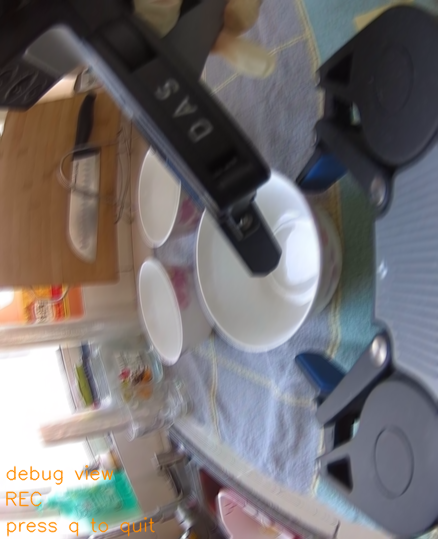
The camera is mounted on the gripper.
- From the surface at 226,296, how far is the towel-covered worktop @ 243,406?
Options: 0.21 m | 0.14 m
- 0.14 m
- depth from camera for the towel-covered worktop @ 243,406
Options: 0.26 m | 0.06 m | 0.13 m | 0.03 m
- 0.26 m
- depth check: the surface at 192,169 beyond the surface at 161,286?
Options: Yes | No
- No
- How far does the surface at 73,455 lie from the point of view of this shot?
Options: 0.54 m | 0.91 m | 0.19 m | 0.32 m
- 0.54 m
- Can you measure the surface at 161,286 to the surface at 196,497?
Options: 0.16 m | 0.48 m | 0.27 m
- 0.48 m
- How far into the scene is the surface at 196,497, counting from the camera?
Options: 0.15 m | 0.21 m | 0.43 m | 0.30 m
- 0.43 m
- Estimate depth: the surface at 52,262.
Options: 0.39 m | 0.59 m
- 0.39 m
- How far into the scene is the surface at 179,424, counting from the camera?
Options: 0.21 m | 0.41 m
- 0.41 m
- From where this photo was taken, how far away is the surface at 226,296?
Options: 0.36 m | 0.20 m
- 0.20 m
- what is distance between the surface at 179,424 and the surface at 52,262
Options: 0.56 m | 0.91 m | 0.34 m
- 0.34 m
